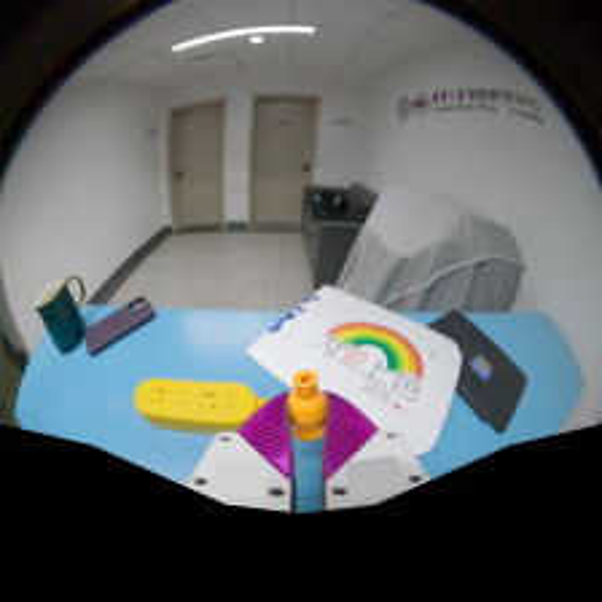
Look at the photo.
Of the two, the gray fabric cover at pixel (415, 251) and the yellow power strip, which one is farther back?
The gray fabric cover
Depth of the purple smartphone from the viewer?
363 mm
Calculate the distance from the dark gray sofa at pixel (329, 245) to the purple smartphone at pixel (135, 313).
1374 mm
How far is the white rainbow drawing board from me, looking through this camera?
304 mm
